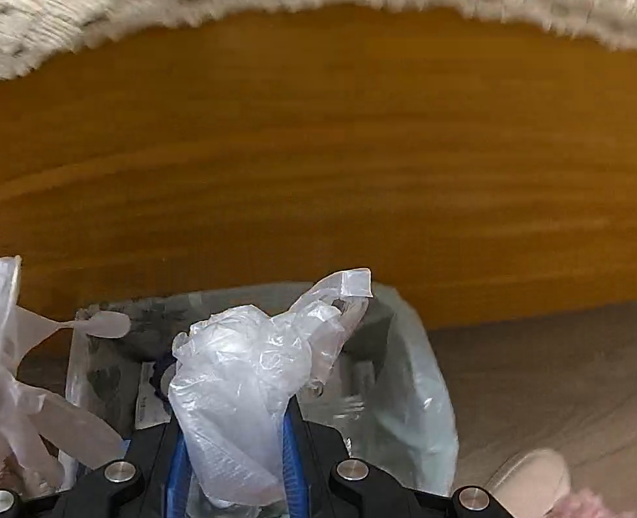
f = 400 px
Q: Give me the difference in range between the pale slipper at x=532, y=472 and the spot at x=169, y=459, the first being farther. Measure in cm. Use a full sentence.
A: In this image, the pale slipper at x=532, y=472 is behind the spot at x=169, y=459 by roughly 27.3 cm.
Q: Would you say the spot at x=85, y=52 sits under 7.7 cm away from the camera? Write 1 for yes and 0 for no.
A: 0
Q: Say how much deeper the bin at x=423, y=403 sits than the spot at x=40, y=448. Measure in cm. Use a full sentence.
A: Measured from the camera, the bin at x=423, y=403 sits behind the spot at x=40, y=448 by 13.3 cm.
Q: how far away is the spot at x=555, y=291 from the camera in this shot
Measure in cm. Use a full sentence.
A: The distance between the lens and the spot at x=555, y=291 is 34.2 cm.
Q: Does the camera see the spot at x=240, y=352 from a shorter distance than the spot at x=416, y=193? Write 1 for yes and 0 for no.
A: 1
